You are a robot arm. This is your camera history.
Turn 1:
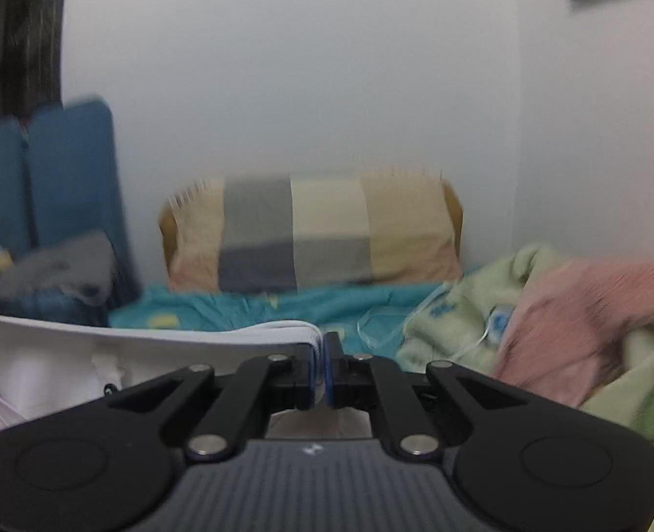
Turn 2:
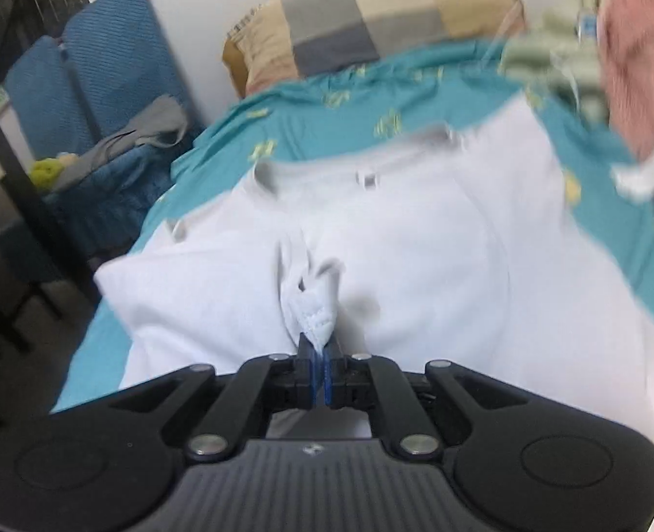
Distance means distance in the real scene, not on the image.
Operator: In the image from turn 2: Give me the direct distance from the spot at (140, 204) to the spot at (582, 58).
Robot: My estimate is 39.8 inches.
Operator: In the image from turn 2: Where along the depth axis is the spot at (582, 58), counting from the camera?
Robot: Somewhere near 12.9 inches.
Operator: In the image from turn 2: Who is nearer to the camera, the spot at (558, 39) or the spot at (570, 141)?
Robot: Looks like the spot at (570, 141).
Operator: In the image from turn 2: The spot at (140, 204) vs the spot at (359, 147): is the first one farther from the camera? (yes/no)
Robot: Yes
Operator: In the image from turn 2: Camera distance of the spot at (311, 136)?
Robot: The camera is 20.0 inches from the spot at (311, 136).
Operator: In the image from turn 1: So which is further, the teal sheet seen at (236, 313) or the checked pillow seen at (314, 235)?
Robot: The checked pillow is further away.
